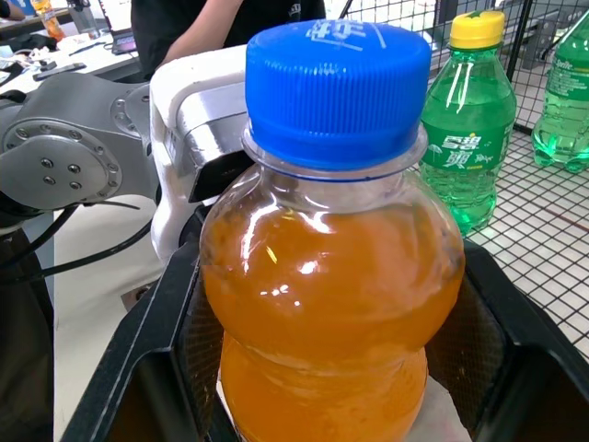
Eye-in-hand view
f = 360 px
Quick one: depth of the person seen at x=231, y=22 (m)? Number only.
0.723
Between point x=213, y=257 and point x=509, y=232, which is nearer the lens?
point x=213, y=257
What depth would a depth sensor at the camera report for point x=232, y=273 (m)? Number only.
0.064
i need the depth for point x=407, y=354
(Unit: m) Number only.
0.064
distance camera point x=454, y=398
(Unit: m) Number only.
0.074
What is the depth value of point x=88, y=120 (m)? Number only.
0.174
